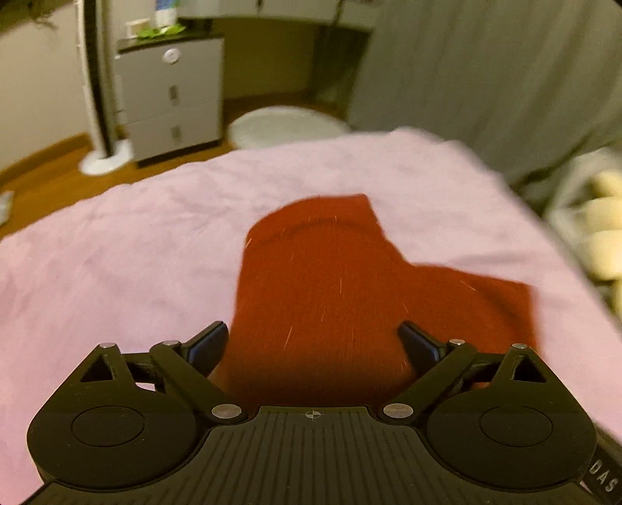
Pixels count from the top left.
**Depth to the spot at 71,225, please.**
About 19 cm

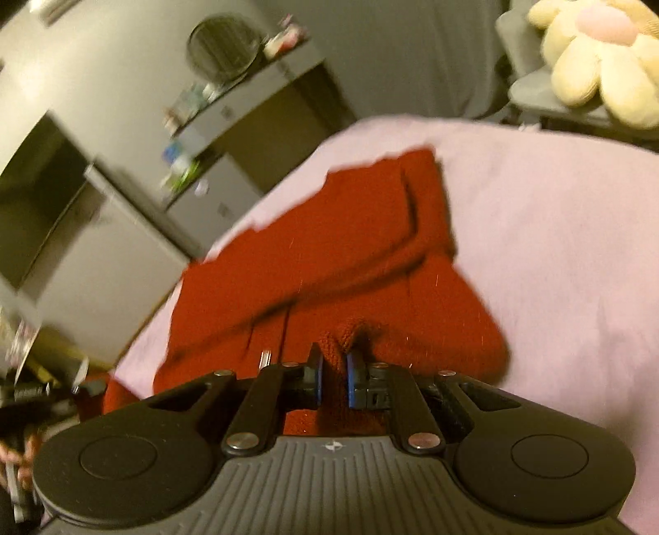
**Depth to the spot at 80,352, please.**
About 163 cm

